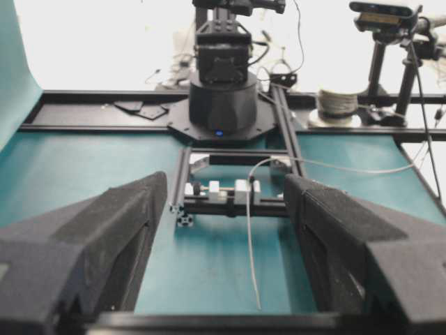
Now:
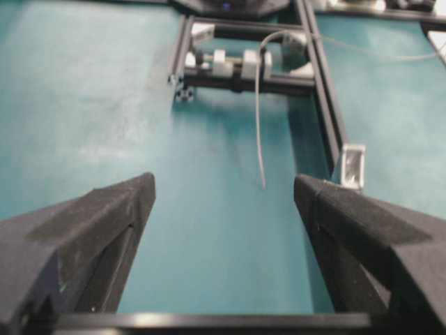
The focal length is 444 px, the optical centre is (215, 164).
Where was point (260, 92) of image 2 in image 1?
[251, 215]
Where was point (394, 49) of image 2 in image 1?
[370, 163]
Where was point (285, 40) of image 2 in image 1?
[272, 163]
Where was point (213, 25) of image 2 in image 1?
[208, 154]
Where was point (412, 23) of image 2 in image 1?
[385, 137]
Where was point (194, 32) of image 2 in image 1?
[191, 161]
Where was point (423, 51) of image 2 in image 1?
[397, 164]
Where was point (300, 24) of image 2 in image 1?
[284, 148]
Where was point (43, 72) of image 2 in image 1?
[59, 205]
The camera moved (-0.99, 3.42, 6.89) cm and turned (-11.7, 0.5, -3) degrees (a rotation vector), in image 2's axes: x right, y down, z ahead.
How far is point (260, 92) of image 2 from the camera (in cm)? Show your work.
Match in image 1: (251, 215)
Lens distortion: small
Without the rotation = (251, 215) rotated by (11.7, -0.5, 3) degrees = (247, 126)
Disparity in y = 126 - 92 = 34 px
Pixels from centre = 126 - 164 = -38 px
Depth = (focal length · move down - pixels from centre · move ahead) / disparity = (444 · 3.42 - (-38) · 6.89) / 34 = (1518.48 - (-261.82)) / 34 = 1780.3 / 34 = 52.4 cm
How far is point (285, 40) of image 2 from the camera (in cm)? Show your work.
Match in image 1: (272, 163)
Lens distortion: small
Without the rotation = (272, 163) rotated by (11.7, -0.5, 3) degrees = (272, 74)
Disparity in y = 74 - 40 = 34 px
Pixels from centre = 74 - 164 = -90 px
Depth = (focal length · move down - pixels from centre · move ahead) / disparity = (444 · 3.42 - (-90) · 6.89) / 34 = (1518.48 - (-620.1)) / 34 = 2138.58 / 34 = 62.9 cm
